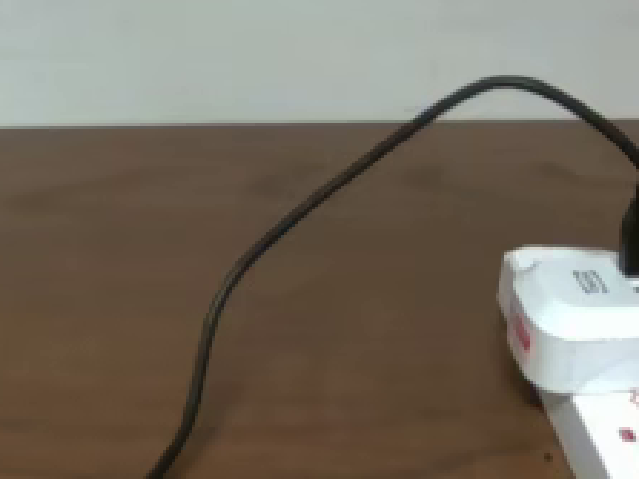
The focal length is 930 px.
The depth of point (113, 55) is 58.8 cm.
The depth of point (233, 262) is 46.3 cm.
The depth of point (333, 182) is 50.7 cm.
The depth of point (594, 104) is 63.2 cm.
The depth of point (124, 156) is 56.9 cm.
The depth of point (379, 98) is 61.8 cm.
